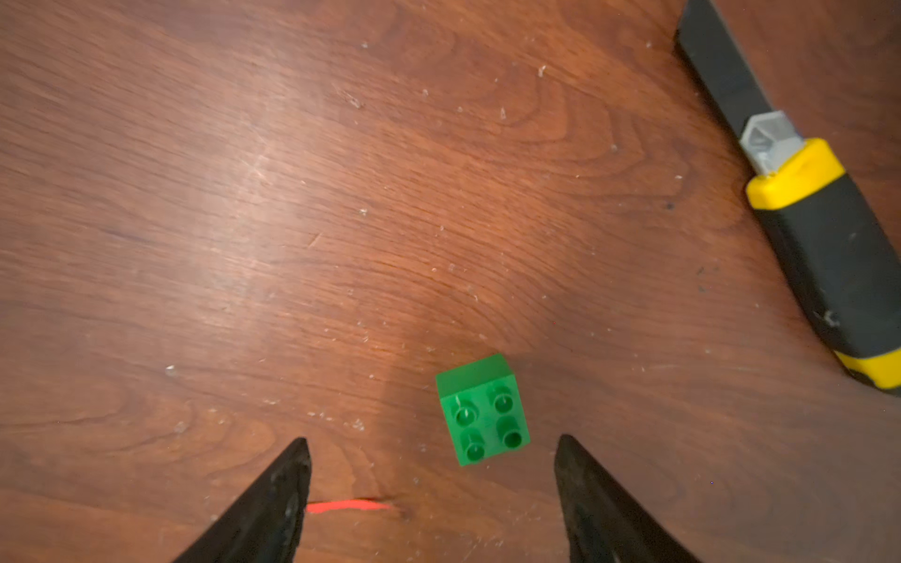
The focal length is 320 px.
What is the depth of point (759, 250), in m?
0.142
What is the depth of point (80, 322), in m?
0.126
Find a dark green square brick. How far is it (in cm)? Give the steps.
Location: (477, 390)
Opposite edges: (446, 421), (519, 398)
Apparent span = √((519 - 446)² + (421 - 398)²) = 77 px
Physical span ≈ 3.0 cm
Distance = focal length × physical span / apparent span = 320 × 3.0 / 77 = 12.5 cm
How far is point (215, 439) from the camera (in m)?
0.143
